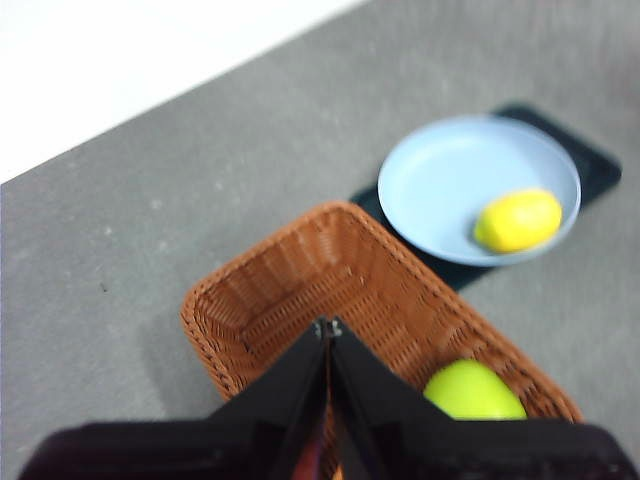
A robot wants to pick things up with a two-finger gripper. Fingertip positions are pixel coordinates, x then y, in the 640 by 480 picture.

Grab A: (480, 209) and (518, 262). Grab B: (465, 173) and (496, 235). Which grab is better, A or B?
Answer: A

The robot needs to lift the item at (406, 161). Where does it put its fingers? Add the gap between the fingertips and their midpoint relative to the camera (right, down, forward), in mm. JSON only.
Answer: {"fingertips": [[480, 202], [516, 268]], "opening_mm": 84, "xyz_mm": [163, -7, 437]}

